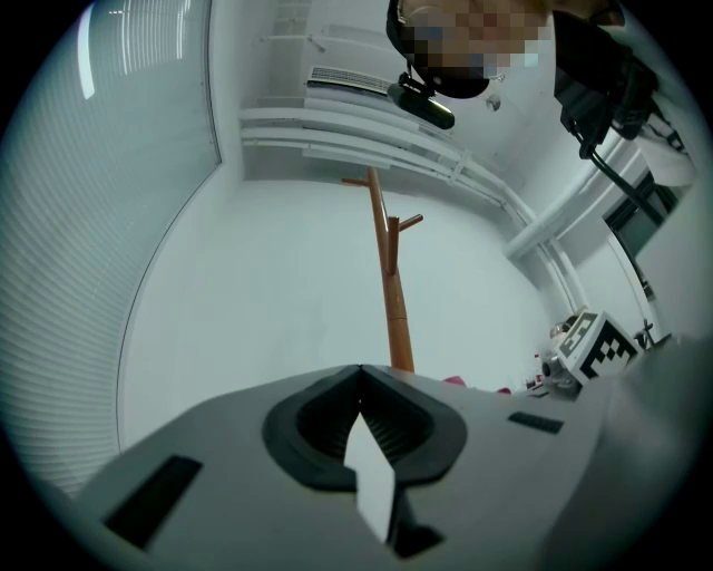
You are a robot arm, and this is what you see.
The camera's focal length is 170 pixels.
How far into the scene is the pole @ (392, 301), counting from the camera? Answer: 0.239 metres from the camera.
Report the depth value at the spot at (402, 357). Answer: The camera is 0.204 metres from the spot at (402, 357).
Order the spot at (497, 233) and the spot at (381, 309) by distance to the camera: which is closest? Answer: Closer: the spot at (381, 309)
Guess how far the spot at (453, 203) is from the lens. Answer: 1.518 metres or so.
What is the Euclidean distance between the spot at (325, 175) and the pole @ (392, 301)? Answer: That's roughly 1.432 metres.
In the actual world, the spot at (497, 233) is how far from the spot at (381, 309)? Answer: Looks like 1.750 metres.
Order the spot at (448, 220) and the spot at (452, 335) by distance to the camera: which is closest? Answer: The spot at (452, 335) sits closer.
